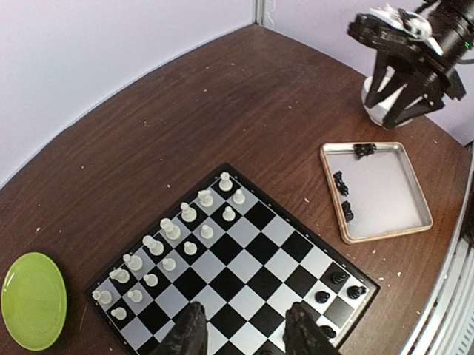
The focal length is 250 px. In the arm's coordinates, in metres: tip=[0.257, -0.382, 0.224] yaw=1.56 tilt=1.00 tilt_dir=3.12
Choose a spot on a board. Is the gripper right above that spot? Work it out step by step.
Board: pixel (244, 266)
Where the gripper would land: (241, 322)
Offset right in the picture ~ 0.002 m
Offset up in the picture ~ 0.069 m
Picture right, in the arm's axes = (cos(yaw), sin(yaw)) = (cos(1.56), sin(1.56)) = (0.011, 1.000)
Picture up, in the arm's axes = (-sin(yaw), cos(yaw)) = (-1.000, 0.011)
Move = offset right * picture right + offset up * picture up = 0.002 * (0.011, 1.000) + 0.069 * (-1.000, 0.011) = (-0.069, 0.003) m
Goal = tip + move = (0.257, -0.382) + (-0.069, 0.003) = (0.188, -0.379) m
Length of the move = sqrt((-0.069)**2 + 0.003**2) = 0.069 m
Lined up (within 0.02 m)? 0.069 >= 0.02, so no
